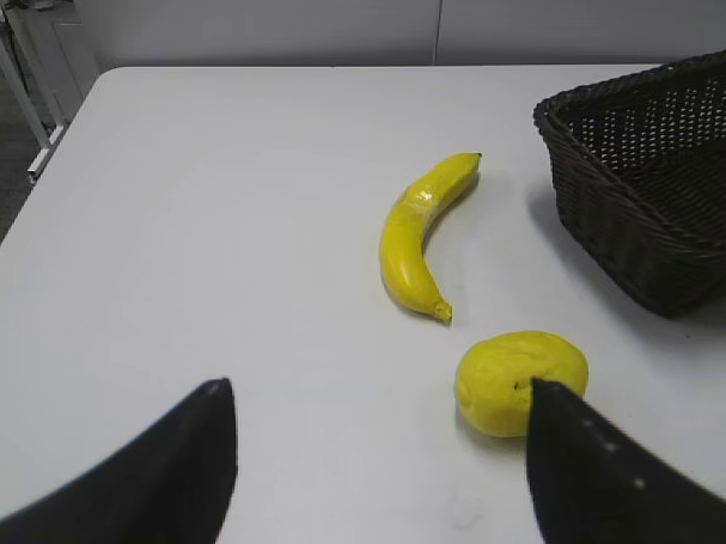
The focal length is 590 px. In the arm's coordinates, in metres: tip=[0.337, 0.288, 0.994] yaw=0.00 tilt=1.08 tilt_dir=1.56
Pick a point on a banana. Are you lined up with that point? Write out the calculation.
Banana: pixel (419, 233)
Going straight down, the gripper lands: below the picture
Gap right in the picture ≈ 0.038 m
Gap up in the picture ≈ 0.280 m
Picture right, in the arm's axes = (cos(yaw), sin(yaw)) = (cos(0.00), sin(0.00)) = (1.000, 0.000)
Picture up, in the arm's axes = (-sin(yaw), cos(yaw)) = (0.000, 1.000)
Move = gap right * picture right + gap up * picture up = 0.038 * (1.000, 0.000) + 0.280 * (0.000, 1.000) = (0.038, 0.280) m
New position = tip + move = (0.337, 0.288) + (0.038, 0.280) = (0.375, 0.568) m
Distance to move = sqrt(0.038^2 + 0.280^2) = 0.283 m
Lined up (within 0.02 m)? 0.283 >= 0.02, so no
